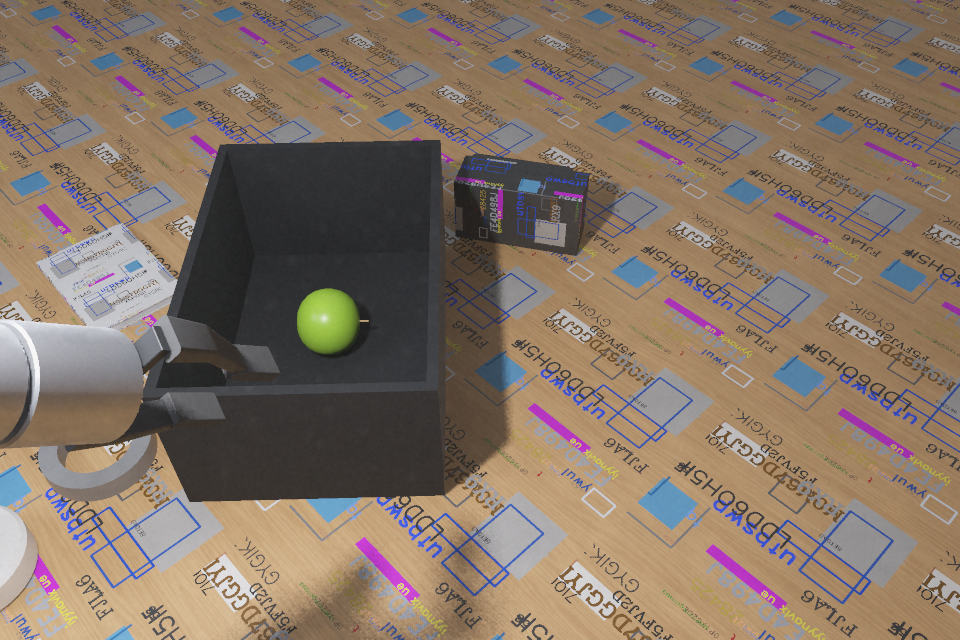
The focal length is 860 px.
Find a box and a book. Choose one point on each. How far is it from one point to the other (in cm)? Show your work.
Box: at (520, 204), depth ≈ 109.2 cm
Book: at (110, 279), depth ≈ 108.9 cm
Offset in the image plane ≈ 52.6 cm
Depth offset = 109.2 - 108.9 = 0.3 cm
Total distance = √(offset in the image plane² + depth offset²) = √(52.6² + 0.3²) = 52.6 cm
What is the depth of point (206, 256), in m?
0.921
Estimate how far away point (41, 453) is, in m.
0.892
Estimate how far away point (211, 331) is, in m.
0.479
